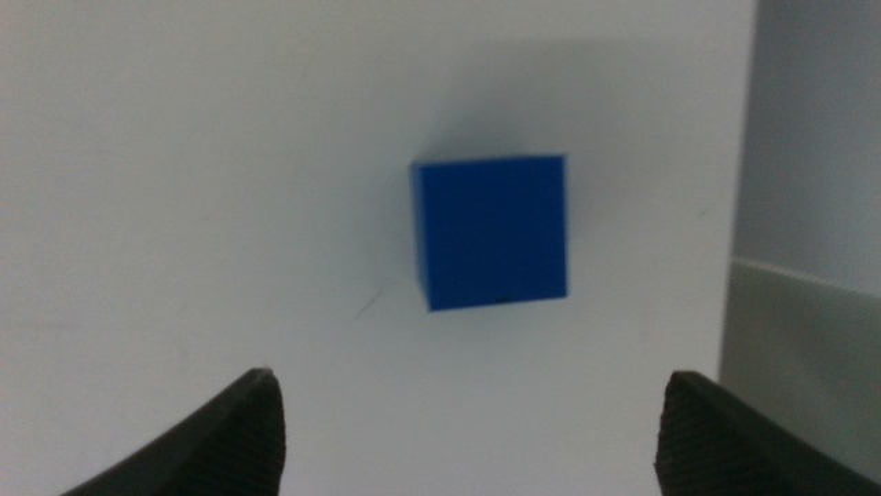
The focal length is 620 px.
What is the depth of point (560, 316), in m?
0.284
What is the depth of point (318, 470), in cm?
27.9
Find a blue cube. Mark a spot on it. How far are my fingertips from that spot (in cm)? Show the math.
Where the fingertips would meet: pixel (475, 412), depth ≈ 11.9 cm
Blue cube: pixel (490, 200), depth ≈ 21.8 cm
Forward = object depth - fingertip depth = 21.8 - 11.9 = 9.9 cm
Right of the fingertips ≈ 1.1 cm
Down from the fingertips ≈ -4.8 cm
Straight-line distance = √(forward² + right² + down²) = √(9.9² + 1.1² + (-4.8)²) = 11.1 cm
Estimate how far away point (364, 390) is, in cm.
27.6
